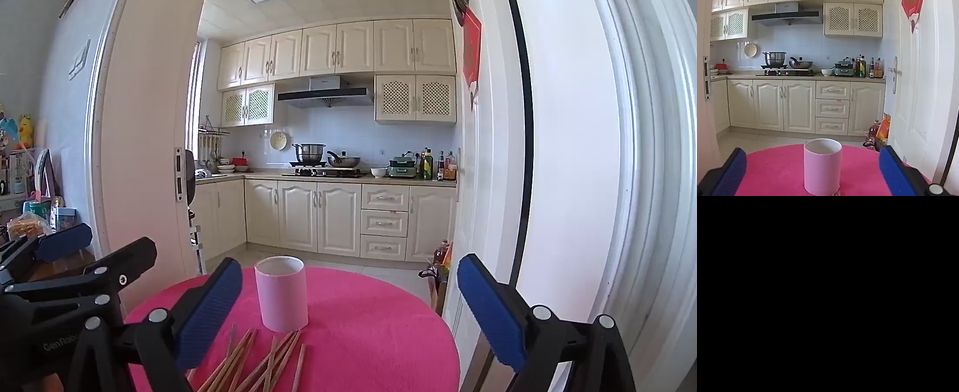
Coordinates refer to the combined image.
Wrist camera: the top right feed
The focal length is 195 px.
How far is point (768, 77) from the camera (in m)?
2.410
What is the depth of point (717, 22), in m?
2.644
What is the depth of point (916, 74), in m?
0.832
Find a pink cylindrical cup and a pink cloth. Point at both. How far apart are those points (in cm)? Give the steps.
Pink cylindrical cup: pixel (822, 168), depth ≈ 37.4 cm
Pink cloth: pixel (763, 187), depth ≈ 41.0 cm
Difference in the image plane ≈ 14.9 cm
Depth difference = 41.0 − 37.4 = 3.6 cm
Distance = √(difference in the image plane² + depth difference²) = √(14.9² + 3.6²) = 15.3 cm
